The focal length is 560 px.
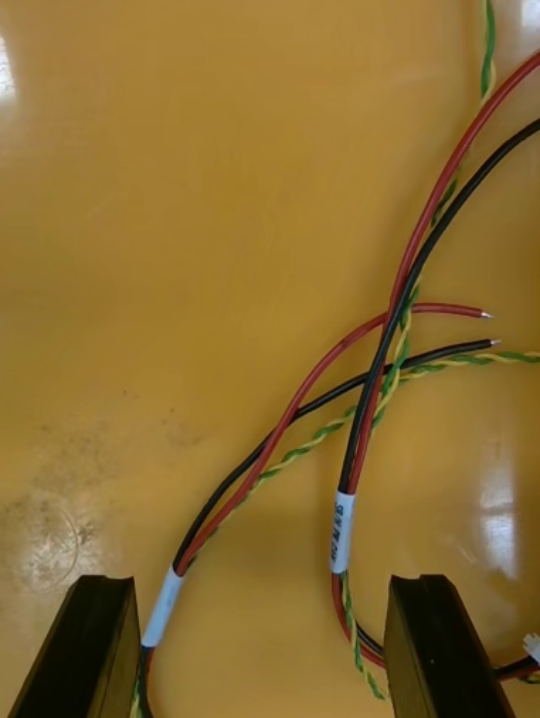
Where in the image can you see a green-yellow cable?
(532, 357)

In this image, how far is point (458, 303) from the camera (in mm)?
119

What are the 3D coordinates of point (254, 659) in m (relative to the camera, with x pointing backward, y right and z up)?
(-0.153, -0.004, -0.080)

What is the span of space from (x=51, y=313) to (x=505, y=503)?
0.114 meters

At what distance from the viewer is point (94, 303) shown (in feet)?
0.389

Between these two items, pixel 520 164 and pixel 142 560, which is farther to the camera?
pixel 142 560

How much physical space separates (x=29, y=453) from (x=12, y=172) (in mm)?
64

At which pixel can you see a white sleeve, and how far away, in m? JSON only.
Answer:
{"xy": [339, 531], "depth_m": 0.133}

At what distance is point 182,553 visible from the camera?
0.454ft

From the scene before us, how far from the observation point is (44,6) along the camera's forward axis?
98 millimetres

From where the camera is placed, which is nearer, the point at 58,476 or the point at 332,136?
the point at 332,136

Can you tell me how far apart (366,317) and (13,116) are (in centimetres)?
8.2

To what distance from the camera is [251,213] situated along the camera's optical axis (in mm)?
112

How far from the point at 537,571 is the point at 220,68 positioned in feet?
0.457

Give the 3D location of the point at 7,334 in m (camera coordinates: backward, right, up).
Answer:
(-0.121, -0.057, 0.005)

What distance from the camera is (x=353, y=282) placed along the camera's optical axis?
11.7 centimetres

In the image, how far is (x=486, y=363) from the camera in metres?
0.123

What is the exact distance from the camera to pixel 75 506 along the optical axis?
13.6 centimetres

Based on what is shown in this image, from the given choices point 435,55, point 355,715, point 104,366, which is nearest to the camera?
point 435,55
